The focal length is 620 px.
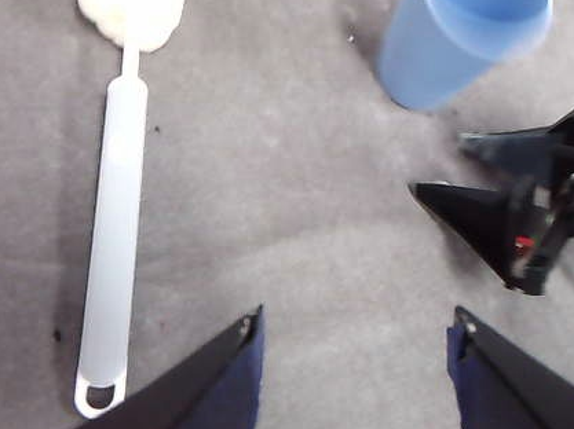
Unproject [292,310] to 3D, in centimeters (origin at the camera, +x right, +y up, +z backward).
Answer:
(0.3, -4.9, -32.2)

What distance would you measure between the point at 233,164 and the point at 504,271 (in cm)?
16.4

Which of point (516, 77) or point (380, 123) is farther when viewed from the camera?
point (516, 77)

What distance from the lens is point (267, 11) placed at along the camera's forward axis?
423 millimetres

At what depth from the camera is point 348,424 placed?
0.30 metres

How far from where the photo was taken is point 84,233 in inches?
12.00

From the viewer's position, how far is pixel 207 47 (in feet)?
1.27

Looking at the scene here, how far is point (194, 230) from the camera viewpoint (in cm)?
32.5

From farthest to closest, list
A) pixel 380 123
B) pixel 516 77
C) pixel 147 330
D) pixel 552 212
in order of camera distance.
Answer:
pixel 516 77
pixel 380 123
pixel 552 212
pixel 147 330

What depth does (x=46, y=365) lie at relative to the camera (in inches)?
10.69

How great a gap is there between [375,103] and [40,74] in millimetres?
201

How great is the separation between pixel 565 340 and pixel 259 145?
0.22 m

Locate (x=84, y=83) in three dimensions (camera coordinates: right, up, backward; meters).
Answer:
(-0.106, 0.070, -0.345)

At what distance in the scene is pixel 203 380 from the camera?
0.10m

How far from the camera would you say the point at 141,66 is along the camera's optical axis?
1.192 feet

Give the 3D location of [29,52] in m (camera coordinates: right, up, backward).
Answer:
(-0.133, 0.084, -0.342)

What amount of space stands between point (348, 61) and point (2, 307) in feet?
0.86

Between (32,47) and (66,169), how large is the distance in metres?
0.08

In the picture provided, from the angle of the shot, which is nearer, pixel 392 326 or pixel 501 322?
pixel 392 326

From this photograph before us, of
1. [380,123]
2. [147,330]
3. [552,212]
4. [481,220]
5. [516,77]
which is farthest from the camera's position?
[516,77]

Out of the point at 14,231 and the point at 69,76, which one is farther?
the point at 69,76

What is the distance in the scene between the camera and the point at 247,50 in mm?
399

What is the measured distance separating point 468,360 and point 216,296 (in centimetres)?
21.3
